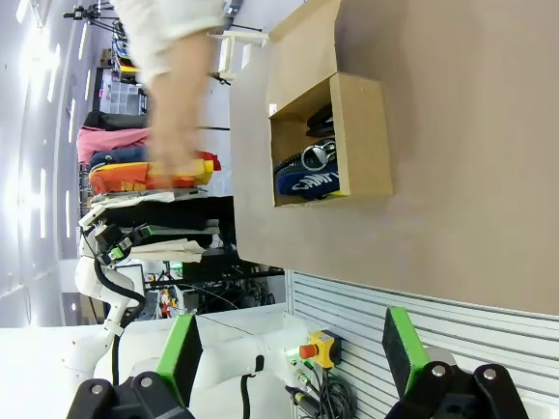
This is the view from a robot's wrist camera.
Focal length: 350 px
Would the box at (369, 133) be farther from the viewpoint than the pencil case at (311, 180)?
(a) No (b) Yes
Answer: a
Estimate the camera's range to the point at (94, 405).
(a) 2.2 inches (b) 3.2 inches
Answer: b
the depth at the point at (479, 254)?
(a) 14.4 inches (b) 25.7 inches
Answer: a
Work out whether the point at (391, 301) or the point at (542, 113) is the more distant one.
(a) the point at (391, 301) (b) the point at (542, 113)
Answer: a
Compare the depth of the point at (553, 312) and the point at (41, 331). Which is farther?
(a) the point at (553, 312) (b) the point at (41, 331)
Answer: b
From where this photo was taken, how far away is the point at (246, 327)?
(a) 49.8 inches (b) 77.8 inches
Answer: b
